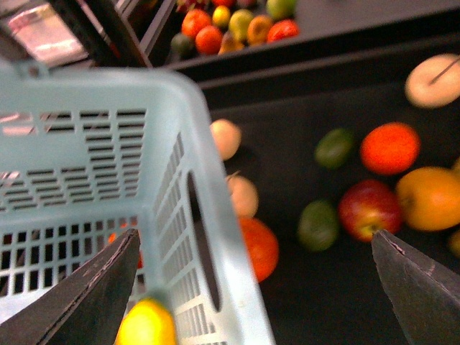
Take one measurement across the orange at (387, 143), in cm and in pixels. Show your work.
Real span ≈ 8.2 cm
Endpoints: (379, 127), (402, 172)
Apparent span = √((402 - 379)² + (172 - 127)²) = 51 px
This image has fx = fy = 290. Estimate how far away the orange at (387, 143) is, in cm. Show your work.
Distance = focal length · real span / apparent span = 290 · 8.2 / 51 = 46.6 cm
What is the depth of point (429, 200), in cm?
37.2
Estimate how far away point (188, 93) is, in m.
0.223
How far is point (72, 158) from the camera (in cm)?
27.0
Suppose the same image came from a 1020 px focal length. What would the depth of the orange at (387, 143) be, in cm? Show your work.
Distance = focal length · real span / apparent span = 1020 · 8.2 / 51 = 164.0 cm
